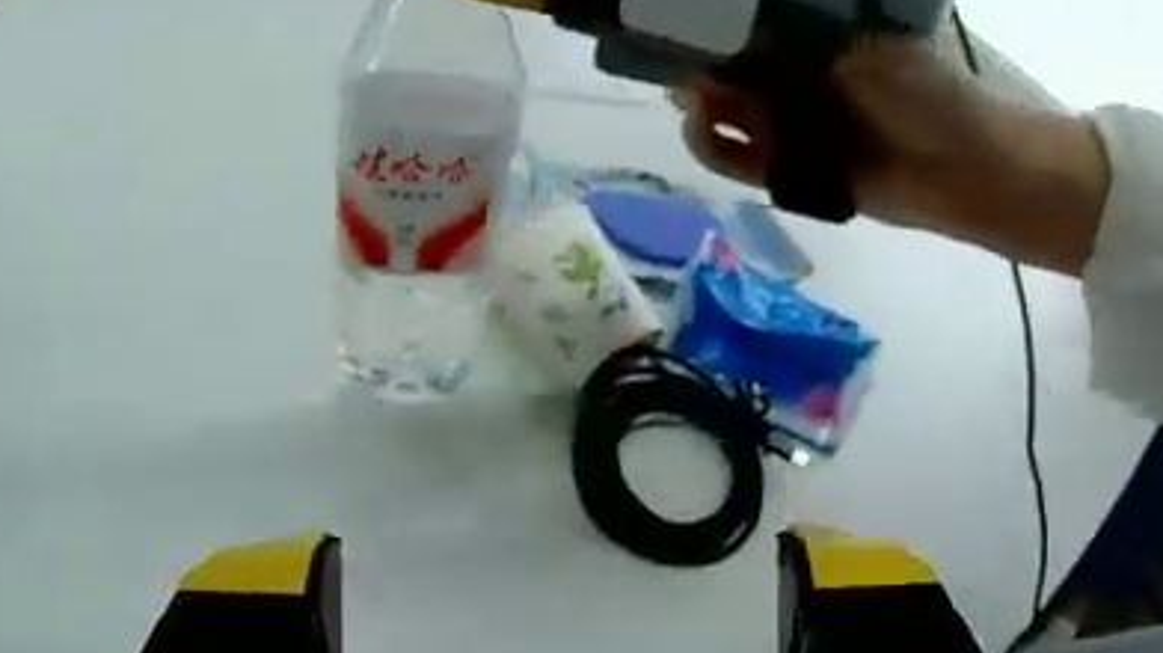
- To crop away whatever lies beyond the blue plastic packet at x=752, y=327, on the side opposite the paper cup, which edge of the image would you trim, left or right?
= right
- If the paper cup were pushed sideways until it fit snugly against the blue plastic packet at x=752, y=327, which way would it travel in the photo, left or right?
= right
